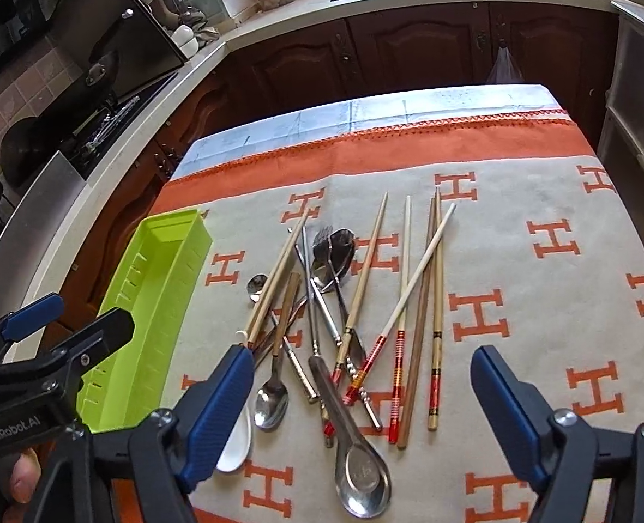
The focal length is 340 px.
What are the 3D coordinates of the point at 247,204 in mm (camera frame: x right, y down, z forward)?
(-98, -74, 426)

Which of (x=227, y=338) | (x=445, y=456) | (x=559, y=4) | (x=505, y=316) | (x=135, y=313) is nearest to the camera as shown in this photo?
(x=445, y=456)

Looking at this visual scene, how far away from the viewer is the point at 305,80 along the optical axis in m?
0.852

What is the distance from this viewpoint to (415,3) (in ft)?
1.979

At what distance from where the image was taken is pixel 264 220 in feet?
1.297

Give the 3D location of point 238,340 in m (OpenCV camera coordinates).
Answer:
(-0.082, 0.076, 0.312)

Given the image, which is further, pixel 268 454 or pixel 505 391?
pixel 268 454

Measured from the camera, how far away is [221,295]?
35.3 cm

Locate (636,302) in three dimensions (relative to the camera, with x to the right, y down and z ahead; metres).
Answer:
(0.268, 0.037, 0.190)

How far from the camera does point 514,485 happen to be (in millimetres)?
163

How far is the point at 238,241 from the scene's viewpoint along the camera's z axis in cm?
39.2

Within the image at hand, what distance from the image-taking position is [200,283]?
0.374 meters

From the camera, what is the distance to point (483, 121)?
1.228 feet

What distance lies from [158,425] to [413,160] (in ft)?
1.219

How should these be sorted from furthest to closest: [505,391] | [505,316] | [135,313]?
[135,313] → [505,316] → [505,391]

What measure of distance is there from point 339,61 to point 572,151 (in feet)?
2.235

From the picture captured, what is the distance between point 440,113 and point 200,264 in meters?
0.381

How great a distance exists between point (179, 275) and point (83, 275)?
270 millimetres

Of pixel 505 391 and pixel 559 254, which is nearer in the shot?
pixel 505 391

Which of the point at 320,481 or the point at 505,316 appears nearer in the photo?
the point at 320,481

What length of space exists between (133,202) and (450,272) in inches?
22.69

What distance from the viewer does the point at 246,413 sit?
0.845 ft

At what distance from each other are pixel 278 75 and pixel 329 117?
1.597 feet
